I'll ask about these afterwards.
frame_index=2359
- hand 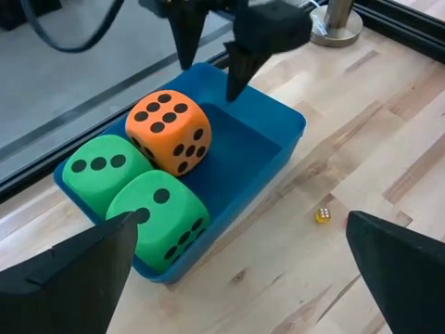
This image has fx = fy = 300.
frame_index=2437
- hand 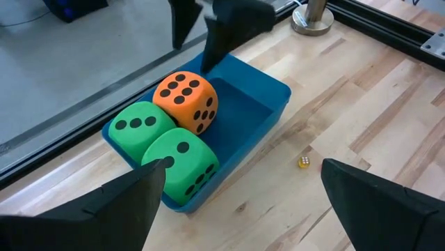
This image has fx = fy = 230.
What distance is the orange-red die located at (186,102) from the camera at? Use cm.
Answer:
33.5 centimeters
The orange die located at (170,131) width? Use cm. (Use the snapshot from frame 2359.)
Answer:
10.5 centimeters
